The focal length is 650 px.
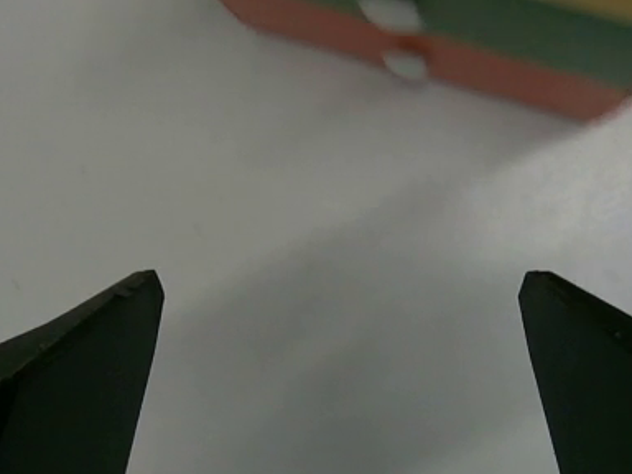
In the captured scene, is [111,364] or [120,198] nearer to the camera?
[111,364]

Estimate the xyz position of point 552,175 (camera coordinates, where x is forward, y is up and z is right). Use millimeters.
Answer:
(306, 30, 114)

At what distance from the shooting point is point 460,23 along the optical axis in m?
0.23

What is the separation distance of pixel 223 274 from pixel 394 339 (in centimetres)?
9.3

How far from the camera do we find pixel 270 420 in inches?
13.04

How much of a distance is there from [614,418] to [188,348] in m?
0.27

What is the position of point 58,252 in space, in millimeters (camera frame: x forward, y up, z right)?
(358, -8, -139)

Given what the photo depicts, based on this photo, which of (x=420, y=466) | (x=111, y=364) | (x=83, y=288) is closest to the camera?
(x=111, y=364)

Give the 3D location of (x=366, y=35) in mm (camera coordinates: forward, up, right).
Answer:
(282, 90, 22)

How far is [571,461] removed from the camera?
120mm

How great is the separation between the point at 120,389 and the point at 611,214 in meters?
0.25

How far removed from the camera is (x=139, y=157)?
35.0 centimetres

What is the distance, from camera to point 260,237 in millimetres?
335

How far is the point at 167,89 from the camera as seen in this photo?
0.35m

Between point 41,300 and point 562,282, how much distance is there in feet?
0.99

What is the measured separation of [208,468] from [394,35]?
0.23 metres

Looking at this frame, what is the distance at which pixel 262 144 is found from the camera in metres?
0.34

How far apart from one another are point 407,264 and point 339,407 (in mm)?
77

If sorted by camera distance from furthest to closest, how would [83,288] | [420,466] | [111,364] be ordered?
[83,288], [420,466], [111,364]

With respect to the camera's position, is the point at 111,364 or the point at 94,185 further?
the point at 94,185

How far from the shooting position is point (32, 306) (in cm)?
36.0

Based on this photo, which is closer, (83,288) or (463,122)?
(463,122)

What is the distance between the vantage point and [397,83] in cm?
32.3
